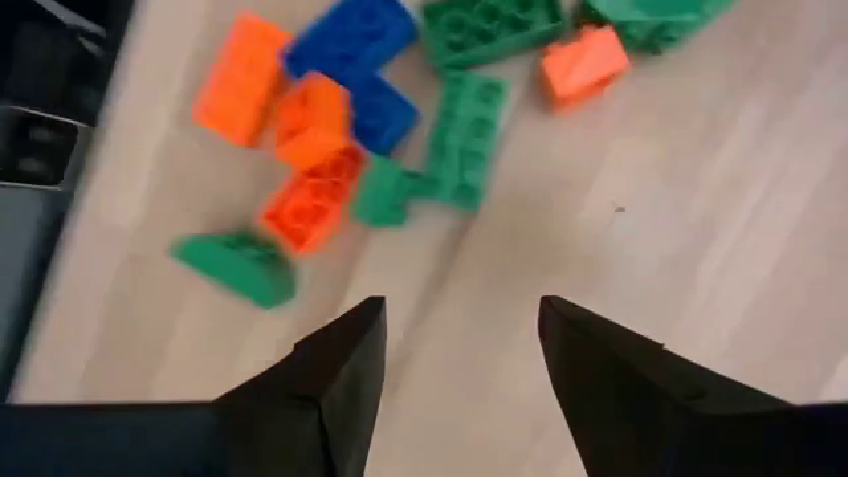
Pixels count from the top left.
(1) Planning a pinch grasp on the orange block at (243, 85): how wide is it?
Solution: 3.7 centimeters
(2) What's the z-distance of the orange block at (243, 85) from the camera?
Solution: 22.9 centimeters
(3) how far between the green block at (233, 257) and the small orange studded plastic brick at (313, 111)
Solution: 9.0 centimeters
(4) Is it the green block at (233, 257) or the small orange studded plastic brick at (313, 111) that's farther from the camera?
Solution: the green block
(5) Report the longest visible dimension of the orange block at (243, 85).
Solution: 6.5 centimeters
